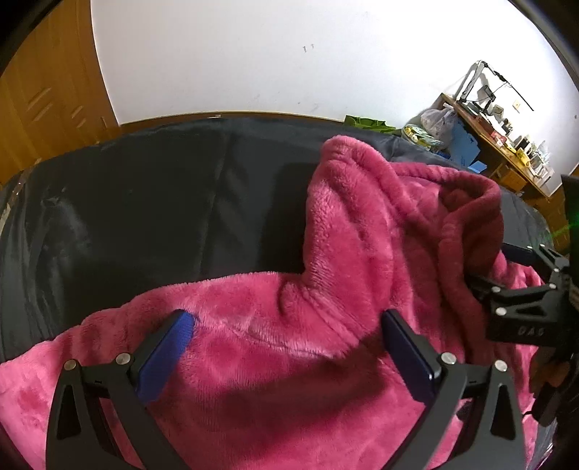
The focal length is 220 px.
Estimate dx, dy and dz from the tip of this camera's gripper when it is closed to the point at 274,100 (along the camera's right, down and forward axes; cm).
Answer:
(-8.1, -89.3, 99.0)

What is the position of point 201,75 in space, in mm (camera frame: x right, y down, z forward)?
(-491, -964, 917)

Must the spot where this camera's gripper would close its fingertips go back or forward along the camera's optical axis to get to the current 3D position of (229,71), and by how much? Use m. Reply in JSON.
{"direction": "forward", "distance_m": 0.792}

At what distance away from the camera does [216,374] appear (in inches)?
3.74

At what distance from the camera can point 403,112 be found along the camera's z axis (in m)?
1.135

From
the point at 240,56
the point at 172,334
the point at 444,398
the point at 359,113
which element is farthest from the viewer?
the point at 359,113

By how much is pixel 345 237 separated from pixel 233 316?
2.94 inches

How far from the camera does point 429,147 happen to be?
112.0 centimetres

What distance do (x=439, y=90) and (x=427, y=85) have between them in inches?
4.10

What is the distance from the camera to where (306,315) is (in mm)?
109

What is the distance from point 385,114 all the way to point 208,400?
157.8 cm

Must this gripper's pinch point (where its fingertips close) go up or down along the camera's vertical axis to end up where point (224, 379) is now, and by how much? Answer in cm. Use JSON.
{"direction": "down", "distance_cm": 3.3}

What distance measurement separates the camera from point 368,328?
106 mm

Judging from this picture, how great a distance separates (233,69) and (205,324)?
131.4 centimetres

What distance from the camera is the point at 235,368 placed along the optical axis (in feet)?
0.323

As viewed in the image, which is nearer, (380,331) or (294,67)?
(380,331)

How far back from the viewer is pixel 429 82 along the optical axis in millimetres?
885

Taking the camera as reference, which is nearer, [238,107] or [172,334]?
[172,334]

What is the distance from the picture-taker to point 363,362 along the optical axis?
0.321ft

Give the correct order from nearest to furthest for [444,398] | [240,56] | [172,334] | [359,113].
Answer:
[444,398], [172,334], [240,56], [359,113]

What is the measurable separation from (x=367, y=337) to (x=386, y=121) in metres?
1.542

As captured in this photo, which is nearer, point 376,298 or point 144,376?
point 144,376

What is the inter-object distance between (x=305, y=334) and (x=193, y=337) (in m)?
0.057

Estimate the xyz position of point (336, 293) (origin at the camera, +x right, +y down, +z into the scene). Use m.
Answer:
(0.025, 0.025, 0.112)

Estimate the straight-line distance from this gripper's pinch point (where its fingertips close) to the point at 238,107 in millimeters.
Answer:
1382

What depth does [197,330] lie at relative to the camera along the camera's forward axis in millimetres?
103

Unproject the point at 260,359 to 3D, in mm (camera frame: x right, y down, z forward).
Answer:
(-14, 58, 102)
